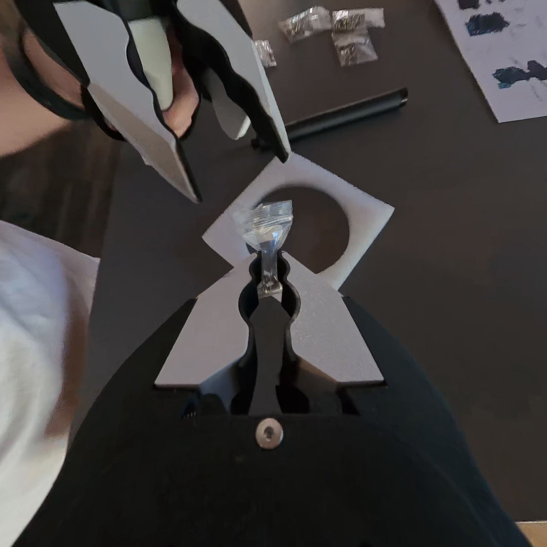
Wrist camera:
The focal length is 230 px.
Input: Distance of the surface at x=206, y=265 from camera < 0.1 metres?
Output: no
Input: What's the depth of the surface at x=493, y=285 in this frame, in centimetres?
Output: 17.7 centimetres
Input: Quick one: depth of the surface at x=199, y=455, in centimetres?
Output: 4.7 centimetres
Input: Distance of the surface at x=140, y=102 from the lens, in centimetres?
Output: 10.2 centimetres
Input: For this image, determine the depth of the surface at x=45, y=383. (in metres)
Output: 0.161 metres
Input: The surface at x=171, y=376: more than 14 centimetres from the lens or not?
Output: no
